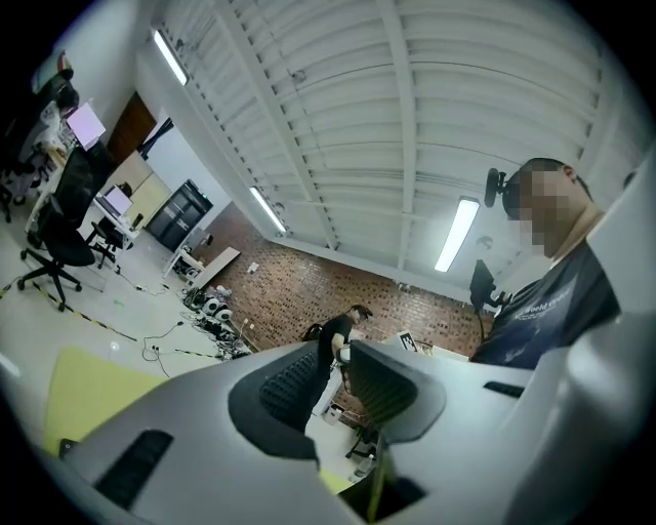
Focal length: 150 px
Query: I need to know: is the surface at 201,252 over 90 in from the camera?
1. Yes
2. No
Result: 1. Yes
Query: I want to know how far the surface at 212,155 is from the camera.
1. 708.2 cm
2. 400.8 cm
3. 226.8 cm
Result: 3. 226.8 cm
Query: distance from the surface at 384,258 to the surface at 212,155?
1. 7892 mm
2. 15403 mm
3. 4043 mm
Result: 3. 4043 mm
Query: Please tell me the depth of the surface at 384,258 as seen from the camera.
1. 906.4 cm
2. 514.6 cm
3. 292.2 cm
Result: 3. 292.2 cm
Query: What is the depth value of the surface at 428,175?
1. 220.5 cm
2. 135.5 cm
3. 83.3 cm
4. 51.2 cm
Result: 2. 135.5 cm
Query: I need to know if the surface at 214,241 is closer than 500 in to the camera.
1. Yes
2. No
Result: 1. Yes
